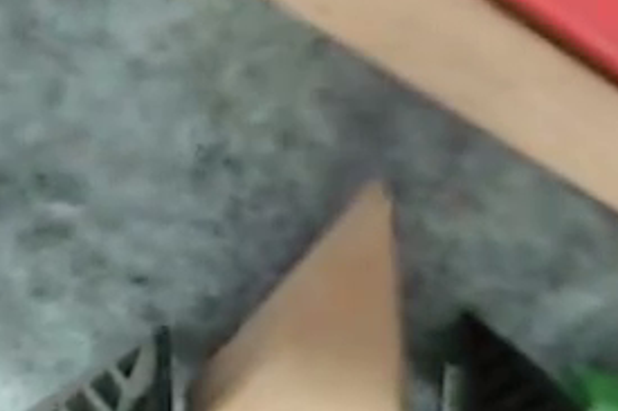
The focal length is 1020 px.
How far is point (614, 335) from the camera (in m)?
0.131
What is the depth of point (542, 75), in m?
0.103
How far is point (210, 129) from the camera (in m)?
0.113
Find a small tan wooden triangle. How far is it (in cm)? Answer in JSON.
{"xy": [297, 403], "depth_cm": 12.2}
